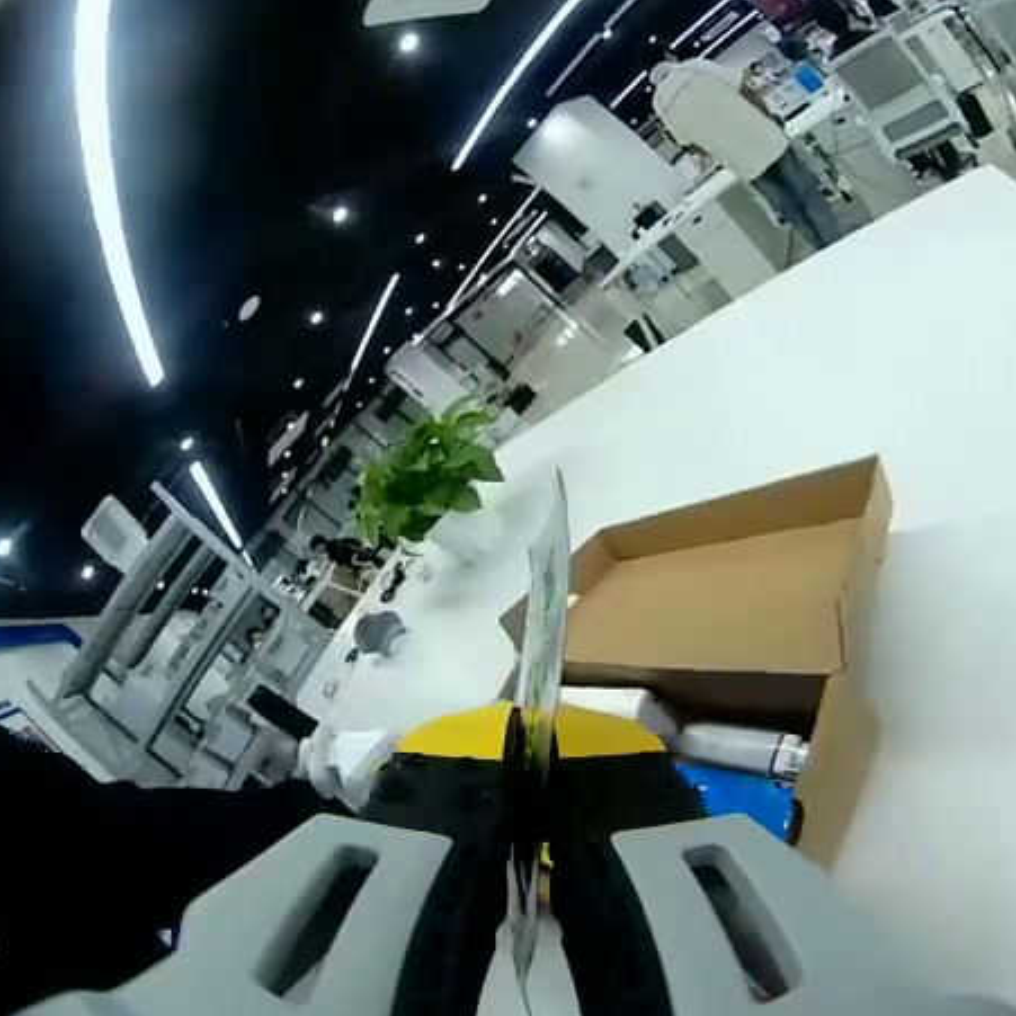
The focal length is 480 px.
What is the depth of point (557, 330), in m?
5.80
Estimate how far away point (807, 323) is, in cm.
55.9
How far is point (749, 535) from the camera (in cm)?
35.7
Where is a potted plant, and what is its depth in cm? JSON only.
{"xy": [424, 476], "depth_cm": 90.7}
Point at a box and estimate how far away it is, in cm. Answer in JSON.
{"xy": [726, 604], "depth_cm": 29.0}
